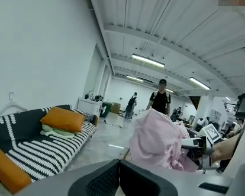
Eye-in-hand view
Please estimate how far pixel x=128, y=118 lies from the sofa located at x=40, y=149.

3.70 m

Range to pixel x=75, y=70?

That's 1.66 m.

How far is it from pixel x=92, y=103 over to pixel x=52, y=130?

Estimated: 1.22 m.

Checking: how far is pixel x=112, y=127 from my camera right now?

I'd estimate 2.67 m.

